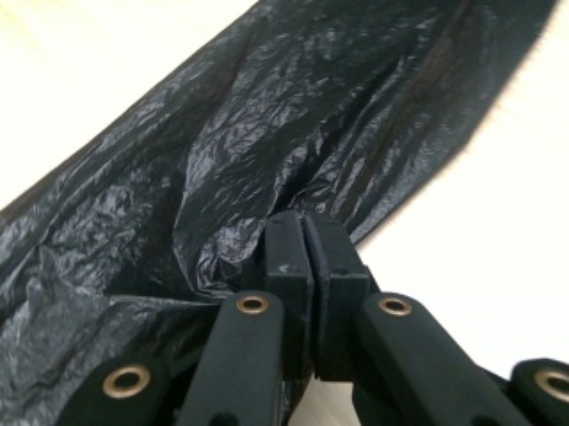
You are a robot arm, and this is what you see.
Would you say the spot at x=527, y=268 sits under 54 millimetres away from the camera? Return a boolean. False
depth from camera for the spot at x=134, y=194
I need it in mm. No need to be exact. Approximately 120 millimetres
the depth at the spot at x=121, y=91 in mm? No need to be exact. Approximately 158 millimetres
Please determine whether the spot at x=38, y=34 is closer to the camera than the spot at x=274, y=322. Return a boolean. False
which is nearer, the spot at x=304, y=36 or the spot at x=255, y=386 The spot at x=255, y=386
